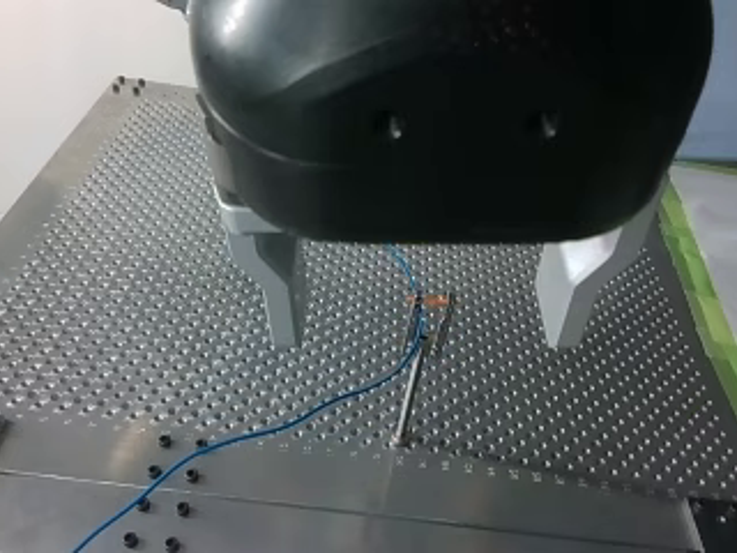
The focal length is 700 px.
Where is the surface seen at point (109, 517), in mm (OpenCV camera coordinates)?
(-194, 180, 521)

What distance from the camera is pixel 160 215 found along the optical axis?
83.0 centimetres

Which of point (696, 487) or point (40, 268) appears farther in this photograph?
point (40, 268)

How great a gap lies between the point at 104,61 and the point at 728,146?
1258 millimetres

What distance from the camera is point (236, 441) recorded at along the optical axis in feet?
1.94

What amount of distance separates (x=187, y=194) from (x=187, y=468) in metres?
0.41

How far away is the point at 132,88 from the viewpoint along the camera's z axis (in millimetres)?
1077

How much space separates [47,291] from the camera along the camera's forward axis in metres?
0.70

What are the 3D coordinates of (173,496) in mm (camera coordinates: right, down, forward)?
(-152, 171, 542)

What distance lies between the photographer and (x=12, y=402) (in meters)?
0.59

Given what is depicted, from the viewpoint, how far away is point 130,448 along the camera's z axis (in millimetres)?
572

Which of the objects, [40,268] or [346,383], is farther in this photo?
[40,268]

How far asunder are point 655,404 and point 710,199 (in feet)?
1.57

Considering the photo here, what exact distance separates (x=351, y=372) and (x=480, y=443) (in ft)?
0.46

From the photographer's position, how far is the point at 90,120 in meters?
0.98

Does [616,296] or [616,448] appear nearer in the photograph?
[616,448]

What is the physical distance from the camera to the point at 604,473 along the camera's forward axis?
61.2 centimetres

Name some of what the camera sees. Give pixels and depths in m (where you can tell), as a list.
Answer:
- slim metal post (411, 395): 0.580 m
- thin blue cable (256, 434)
